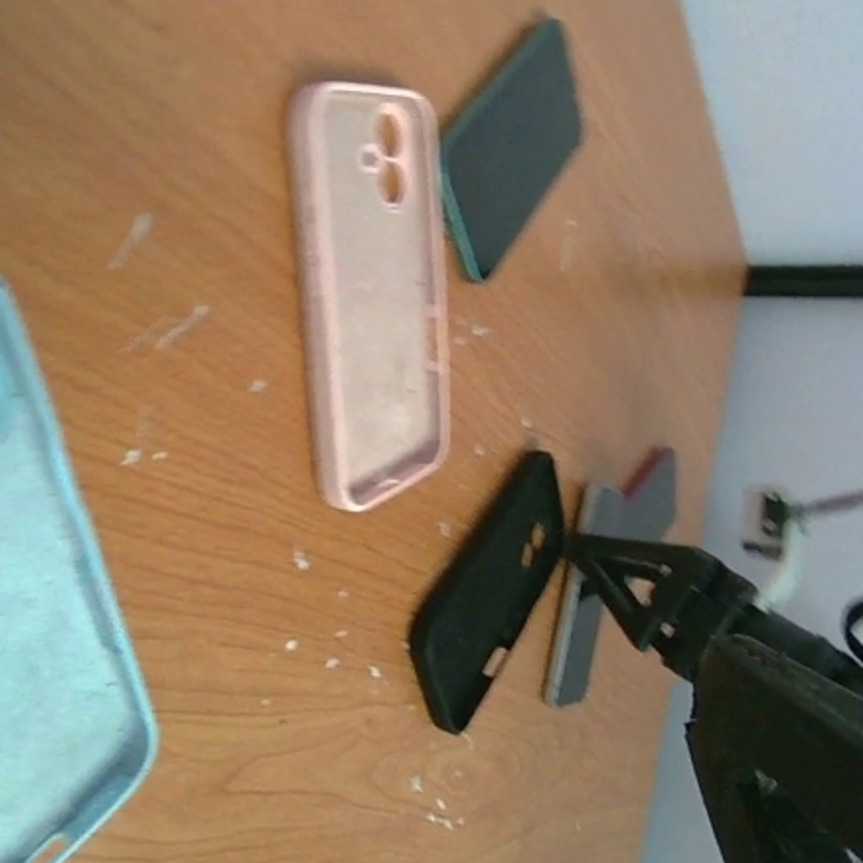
1. To close the horizontal gap between the dark phone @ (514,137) and the gripper by moving only the dark phone, should it be shifted left or right?
a. left b. right
a
2. Is nudging the dark phone to the right in the camera frame the way to close the gap between it and the gripper?
a. no b. yes
a
